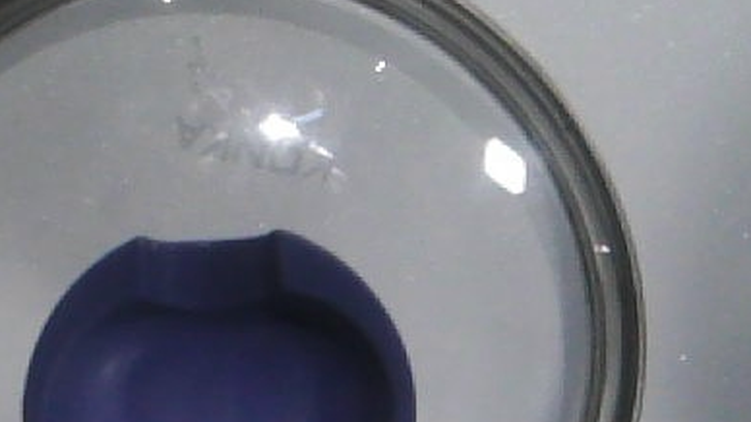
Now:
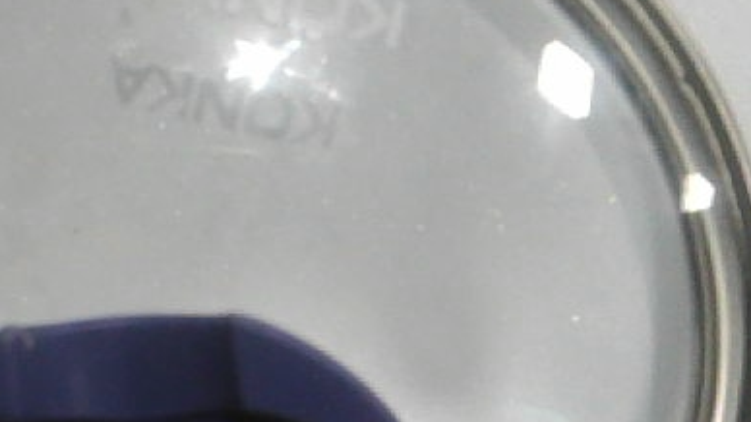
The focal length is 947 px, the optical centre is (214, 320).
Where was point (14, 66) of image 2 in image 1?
[113, 118]
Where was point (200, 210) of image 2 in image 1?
[235, 225]
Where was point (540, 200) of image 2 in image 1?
[476, 231]
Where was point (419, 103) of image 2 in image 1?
[391, 159]
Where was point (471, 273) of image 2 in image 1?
[426, 282]
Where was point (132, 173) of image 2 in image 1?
[189, 196]
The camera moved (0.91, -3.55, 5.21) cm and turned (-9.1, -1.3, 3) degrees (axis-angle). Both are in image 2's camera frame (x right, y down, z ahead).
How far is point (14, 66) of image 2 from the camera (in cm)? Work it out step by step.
In image 1: (113, 118)
Lens distortion: small
Without the rotation = (113, 118) rotated by (9.1, 1.3, -3) degrees = (115, -40)
Parallax in y = -40 − 66 = -106 px
Pixels from centre = -40 − 320 = -360 px
Depth = (focal length × move down − pixels from centre × move ahead) / parallax = (947 × (-3.55) − (-360) × 5.21) / (-106) = (-3361.85 − (-1875.6)) / (-106) = -1486.25 / (-106) = 14.0 cm
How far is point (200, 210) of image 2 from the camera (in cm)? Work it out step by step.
In image 1: (235, 225)
Lens distortion: small
Without the rotation = (235, 225) rotated by (9.1, 1.3, -3) degrees = (248, 68)
Parallax in y = 68 − 210 = -142 px
Pixels from centre = 68 − 320 = -252 px
Depth = (focal length × move down − pixels from centre × move ahead) / parallax = (947 × (-3.55) − (-252) × 5.21) / (-142) = (-3361.85 − (-1312.92)) / (-142) = -2048.93 / (-142) = 14.4 cm
